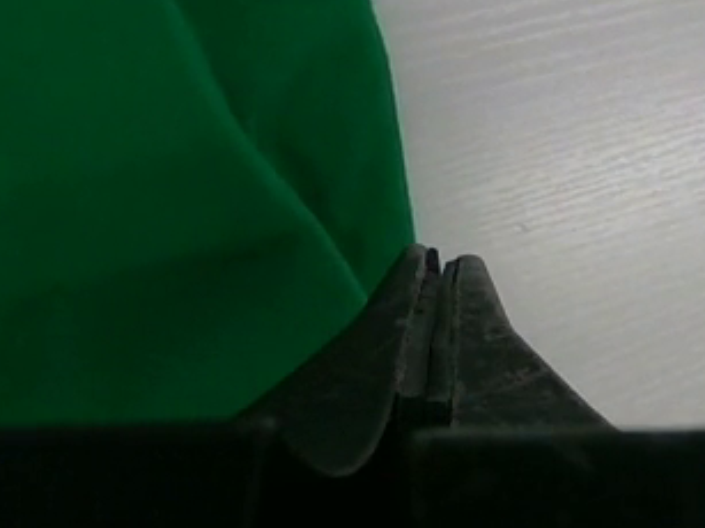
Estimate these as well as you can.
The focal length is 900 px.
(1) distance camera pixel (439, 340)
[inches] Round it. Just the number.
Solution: 4
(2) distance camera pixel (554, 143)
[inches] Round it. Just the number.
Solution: 9
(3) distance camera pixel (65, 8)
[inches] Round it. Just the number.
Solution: 7
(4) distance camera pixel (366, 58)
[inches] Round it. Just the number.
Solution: 8
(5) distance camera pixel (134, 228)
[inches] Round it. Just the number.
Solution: 7
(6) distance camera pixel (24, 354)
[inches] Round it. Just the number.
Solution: 7
